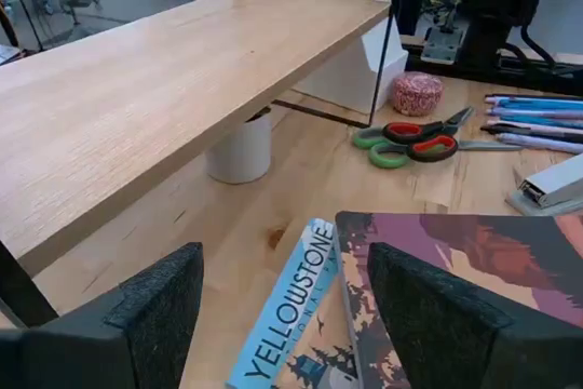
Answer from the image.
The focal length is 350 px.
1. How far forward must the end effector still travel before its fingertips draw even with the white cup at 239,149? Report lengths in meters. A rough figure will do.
~0.25 m.
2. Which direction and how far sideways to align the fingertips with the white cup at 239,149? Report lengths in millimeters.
Left: 30 mm.
